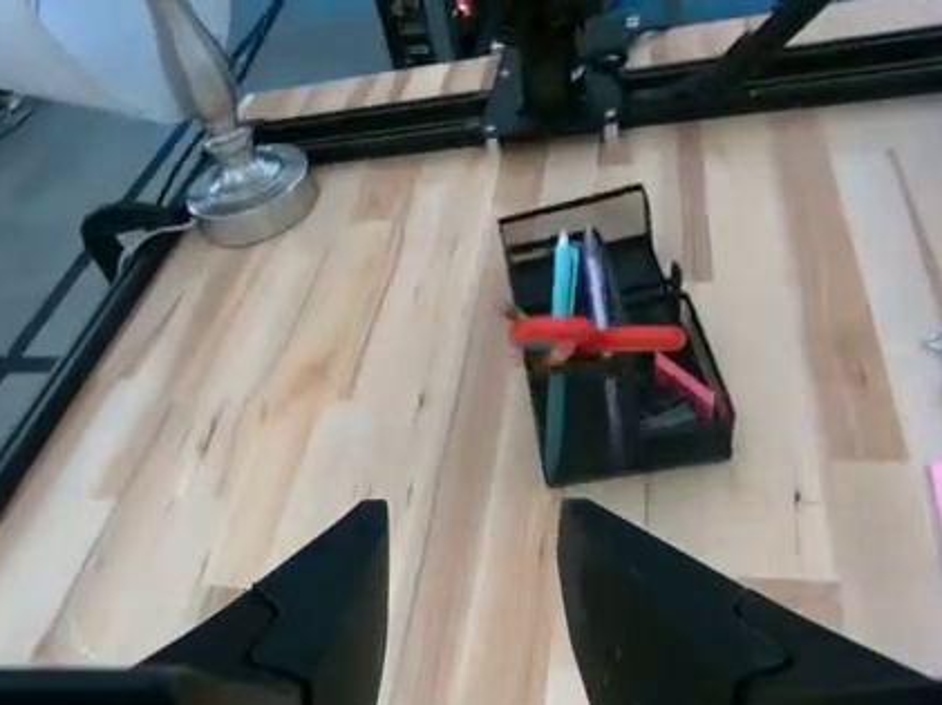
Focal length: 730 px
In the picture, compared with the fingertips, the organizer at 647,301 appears higher.
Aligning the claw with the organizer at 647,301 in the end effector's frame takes 13.7cm right and 3.6cm down.
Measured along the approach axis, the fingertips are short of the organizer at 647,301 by 35.5cm.
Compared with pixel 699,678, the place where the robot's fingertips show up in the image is higher.
